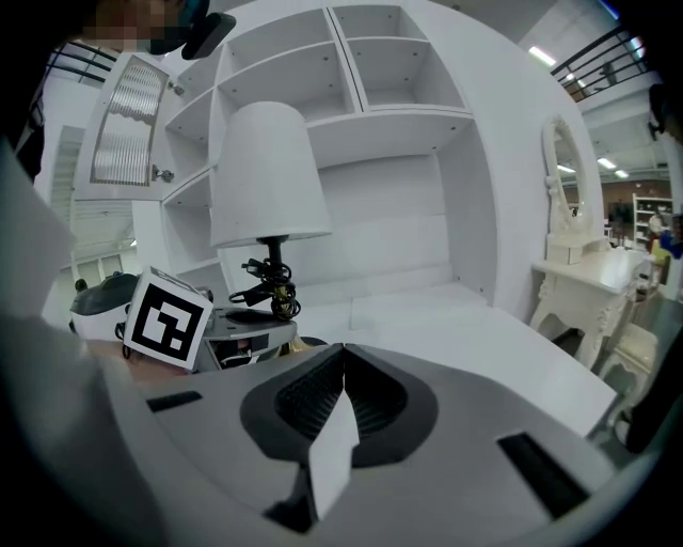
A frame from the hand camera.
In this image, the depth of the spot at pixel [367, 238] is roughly 583 millimeters.
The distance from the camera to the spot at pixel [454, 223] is 486 millimeters.
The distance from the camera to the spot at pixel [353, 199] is 553 millimeters.
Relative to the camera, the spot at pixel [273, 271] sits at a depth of 199 millimeters.
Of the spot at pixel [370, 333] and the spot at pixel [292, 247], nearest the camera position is the spot at pixel [370, 333].
